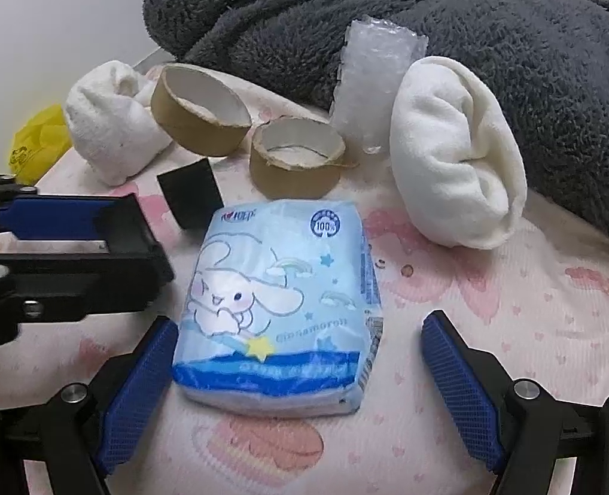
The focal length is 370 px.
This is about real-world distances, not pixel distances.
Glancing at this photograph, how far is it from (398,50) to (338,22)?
7.2 cm

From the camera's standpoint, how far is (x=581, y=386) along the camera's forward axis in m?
0.09

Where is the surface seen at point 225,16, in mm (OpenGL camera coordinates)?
(-60, 174, -234)

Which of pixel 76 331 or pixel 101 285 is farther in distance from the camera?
pixel 76 331

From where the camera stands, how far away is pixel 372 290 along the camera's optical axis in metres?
0.12

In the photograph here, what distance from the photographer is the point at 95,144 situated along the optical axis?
0.504 feet

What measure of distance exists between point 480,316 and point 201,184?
0.372ft

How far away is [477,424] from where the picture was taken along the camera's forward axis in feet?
0.23

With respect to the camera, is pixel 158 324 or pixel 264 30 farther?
pixel 264 30

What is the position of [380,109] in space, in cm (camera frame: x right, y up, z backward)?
(3.5, 6.1, -15.4)

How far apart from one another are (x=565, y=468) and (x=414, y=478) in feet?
0.16

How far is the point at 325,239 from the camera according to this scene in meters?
0.13

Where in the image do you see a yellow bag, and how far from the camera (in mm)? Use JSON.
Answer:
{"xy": [40, 143], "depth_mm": 882}

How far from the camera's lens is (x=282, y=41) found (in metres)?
0.21

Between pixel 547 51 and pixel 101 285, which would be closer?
pixel 101 285

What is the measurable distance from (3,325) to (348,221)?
0.11 meters

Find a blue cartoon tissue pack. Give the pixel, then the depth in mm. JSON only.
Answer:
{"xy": [282, 310], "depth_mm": 111}

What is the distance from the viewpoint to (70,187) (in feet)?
0.61

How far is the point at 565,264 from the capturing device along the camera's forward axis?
0.432 feet
